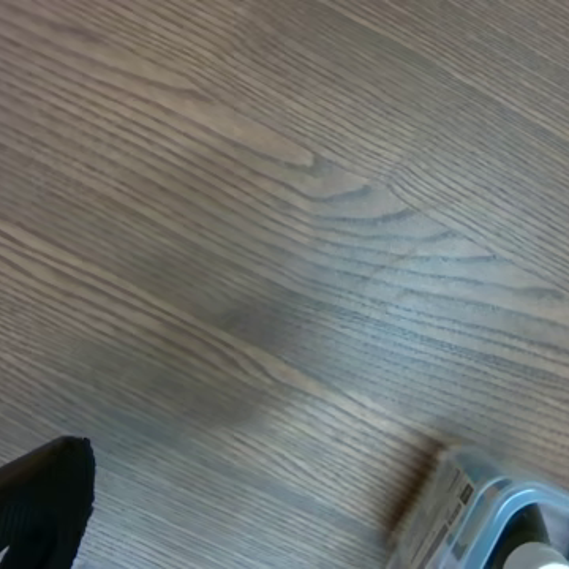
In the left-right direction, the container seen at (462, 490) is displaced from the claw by 7.3 centimeters right.
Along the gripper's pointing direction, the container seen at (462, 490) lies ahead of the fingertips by 14.4 centimeters.
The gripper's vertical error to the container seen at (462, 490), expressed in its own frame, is 16.5 centimeters down.
